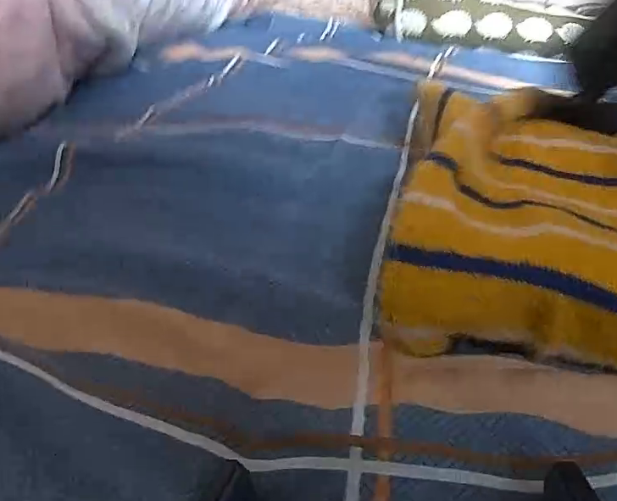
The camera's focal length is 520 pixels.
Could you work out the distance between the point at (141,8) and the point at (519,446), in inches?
19.7 in
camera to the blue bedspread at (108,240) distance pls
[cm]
21.2 cm
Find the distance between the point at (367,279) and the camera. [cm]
19.1 cm
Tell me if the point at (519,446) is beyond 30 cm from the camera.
nope
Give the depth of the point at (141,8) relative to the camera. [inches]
18.0 in
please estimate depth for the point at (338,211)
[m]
0.235 m
